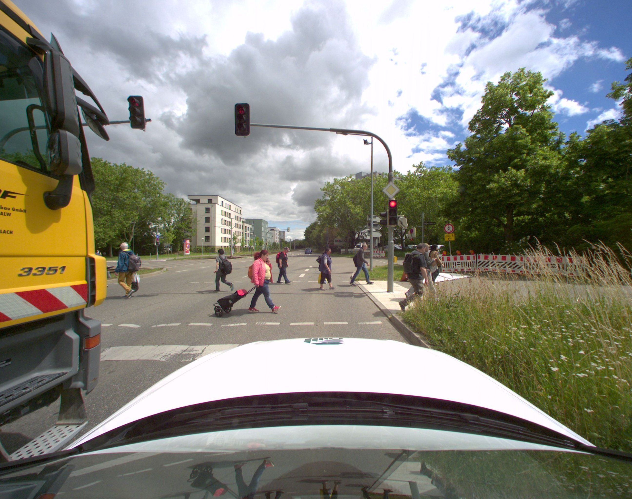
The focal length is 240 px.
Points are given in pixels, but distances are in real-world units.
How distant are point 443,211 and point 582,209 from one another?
6.44 metres

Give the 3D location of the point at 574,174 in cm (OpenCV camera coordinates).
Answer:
(1316, -376, 1224)

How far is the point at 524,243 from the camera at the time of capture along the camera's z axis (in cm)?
1363

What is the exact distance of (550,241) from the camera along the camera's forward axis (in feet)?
44.8

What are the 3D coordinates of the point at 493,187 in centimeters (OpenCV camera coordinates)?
(915, -314, 1247)

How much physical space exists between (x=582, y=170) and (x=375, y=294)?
1242 cm

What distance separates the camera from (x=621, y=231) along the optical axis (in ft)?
36.2

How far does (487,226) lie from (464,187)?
3295 mm

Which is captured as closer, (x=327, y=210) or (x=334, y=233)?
(x=327, y=210)

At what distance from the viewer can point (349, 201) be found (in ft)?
138

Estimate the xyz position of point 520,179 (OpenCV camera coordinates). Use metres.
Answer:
(10.17, -3.46, 12.04)

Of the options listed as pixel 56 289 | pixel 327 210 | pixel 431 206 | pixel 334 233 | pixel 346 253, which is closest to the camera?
pixel 56 289

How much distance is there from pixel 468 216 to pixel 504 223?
3.75 m

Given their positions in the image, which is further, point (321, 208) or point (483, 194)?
point (321, 208)

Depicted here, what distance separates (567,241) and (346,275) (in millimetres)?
11225

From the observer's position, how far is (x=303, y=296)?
300 inches

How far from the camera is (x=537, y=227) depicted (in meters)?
14.9

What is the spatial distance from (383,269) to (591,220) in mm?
10688

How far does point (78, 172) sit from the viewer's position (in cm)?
143

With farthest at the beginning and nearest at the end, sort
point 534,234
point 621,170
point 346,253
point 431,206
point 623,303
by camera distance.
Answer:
1. point 346,253
2. point 431,206
3. point 534,234
4. point 621,170
5. point 623,303

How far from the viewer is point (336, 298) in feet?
23.9

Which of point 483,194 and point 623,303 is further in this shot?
point 483,194

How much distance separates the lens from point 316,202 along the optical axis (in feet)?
143
